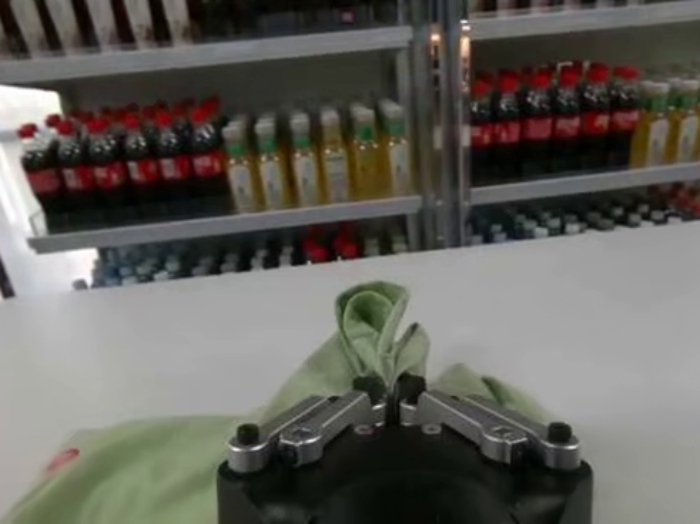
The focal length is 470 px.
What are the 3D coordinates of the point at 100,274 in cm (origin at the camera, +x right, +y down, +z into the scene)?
(-66.1, 3.3, 125.2)

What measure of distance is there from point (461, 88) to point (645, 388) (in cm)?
72.6

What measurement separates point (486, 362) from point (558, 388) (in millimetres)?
58

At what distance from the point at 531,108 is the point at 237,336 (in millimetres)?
920

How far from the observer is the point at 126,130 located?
102.7cm

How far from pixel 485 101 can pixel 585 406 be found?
0.88 metres

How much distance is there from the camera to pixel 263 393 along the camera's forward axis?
1.198ft

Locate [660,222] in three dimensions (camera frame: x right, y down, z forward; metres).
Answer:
(0.833, -0.105, 1.223)

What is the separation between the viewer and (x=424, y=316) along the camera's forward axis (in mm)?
451

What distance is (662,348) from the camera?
0.37 m

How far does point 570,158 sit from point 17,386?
1139mm

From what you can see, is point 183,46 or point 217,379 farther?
point 183,46

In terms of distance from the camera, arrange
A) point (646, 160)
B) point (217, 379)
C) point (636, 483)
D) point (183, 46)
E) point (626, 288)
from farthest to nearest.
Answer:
point (646, 160), point (183, 46), point (626, 288), point (217, 379), point (636, 483)

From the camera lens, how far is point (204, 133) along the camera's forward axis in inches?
40.59

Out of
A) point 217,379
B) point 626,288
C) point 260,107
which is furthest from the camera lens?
point 260,107

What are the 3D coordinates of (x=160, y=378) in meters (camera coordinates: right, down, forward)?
(-0.159, 0.097, 0.394)

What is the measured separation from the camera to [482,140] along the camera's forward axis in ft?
3.52

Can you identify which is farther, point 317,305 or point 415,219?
point 415,219

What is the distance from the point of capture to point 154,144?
1.03m

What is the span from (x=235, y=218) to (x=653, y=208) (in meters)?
1.15

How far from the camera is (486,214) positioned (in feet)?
4.45

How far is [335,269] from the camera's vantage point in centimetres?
56.8

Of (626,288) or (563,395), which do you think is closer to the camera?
(563,395)
